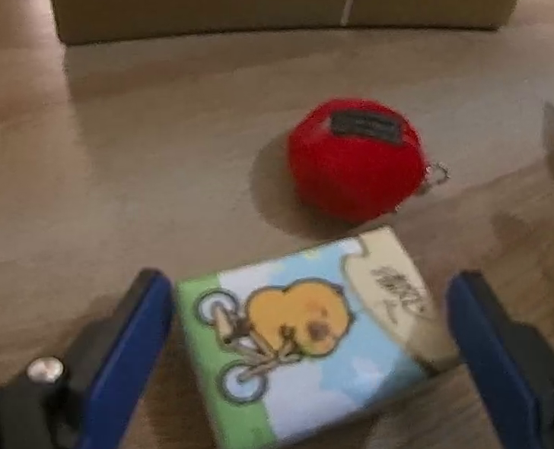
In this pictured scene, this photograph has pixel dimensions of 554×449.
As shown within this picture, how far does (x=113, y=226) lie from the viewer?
15.1 cm

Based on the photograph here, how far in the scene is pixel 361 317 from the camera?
0.112 m

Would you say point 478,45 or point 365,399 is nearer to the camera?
point 365,399

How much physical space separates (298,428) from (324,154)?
0.082m

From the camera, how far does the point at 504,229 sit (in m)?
0.163

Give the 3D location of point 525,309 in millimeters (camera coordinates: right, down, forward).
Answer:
(85, 32, 144)

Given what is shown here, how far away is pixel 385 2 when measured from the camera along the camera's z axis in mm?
216

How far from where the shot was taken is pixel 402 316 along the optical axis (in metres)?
0.113

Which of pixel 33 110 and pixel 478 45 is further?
pixel 478 45

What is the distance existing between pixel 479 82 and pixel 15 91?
22.7 centimetres

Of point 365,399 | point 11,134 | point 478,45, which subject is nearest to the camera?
point 365,399

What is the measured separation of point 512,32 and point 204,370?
0.270 meters

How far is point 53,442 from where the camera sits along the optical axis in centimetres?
6.4

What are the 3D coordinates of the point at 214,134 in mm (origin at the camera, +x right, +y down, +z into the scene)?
(-24, -35, 179)

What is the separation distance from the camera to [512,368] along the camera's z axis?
7.8 centimetres

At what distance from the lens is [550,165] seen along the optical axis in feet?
0.608

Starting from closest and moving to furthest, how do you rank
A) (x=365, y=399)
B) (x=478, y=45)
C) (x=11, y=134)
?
(x=365, y=399), (x=11, y=134), (x=478, y=45)

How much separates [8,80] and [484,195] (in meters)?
0.217

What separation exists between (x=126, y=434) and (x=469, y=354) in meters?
0.090

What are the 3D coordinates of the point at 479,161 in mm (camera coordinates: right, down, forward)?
(85, -25, 183)

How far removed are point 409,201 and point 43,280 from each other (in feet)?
0.428

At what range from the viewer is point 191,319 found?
110mm

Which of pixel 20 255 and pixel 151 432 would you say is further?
pixel 20 255
